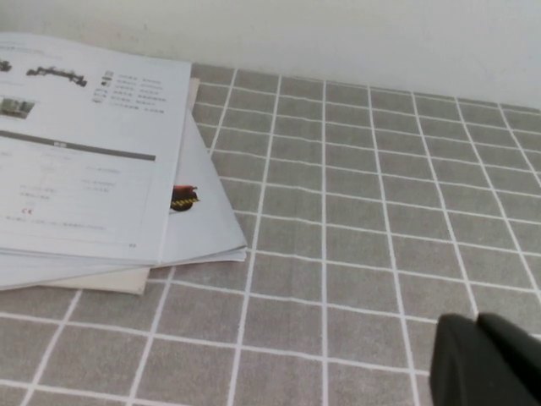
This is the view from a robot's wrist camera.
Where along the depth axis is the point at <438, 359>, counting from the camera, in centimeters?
11.3 centimeters
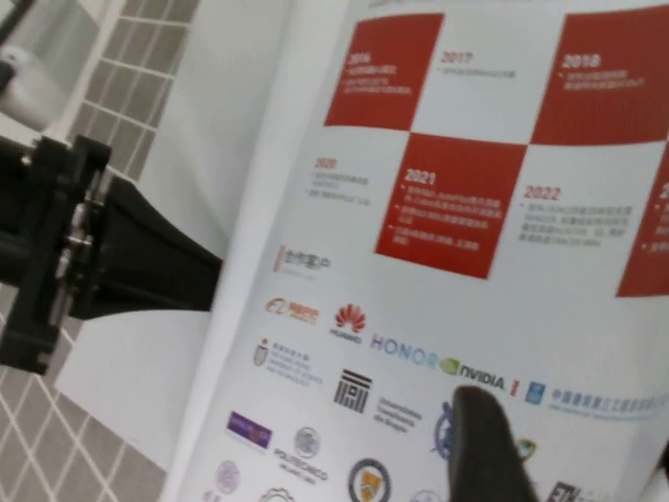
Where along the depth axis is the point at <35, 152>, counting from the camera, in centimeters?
25.0 centimeters
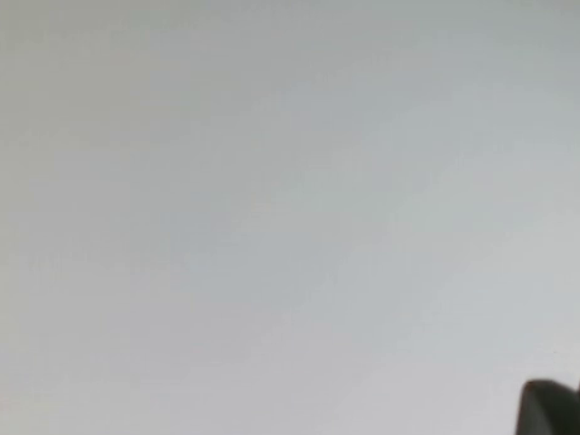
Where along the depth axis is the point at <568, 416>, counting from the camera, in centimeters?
10.0 centimeters
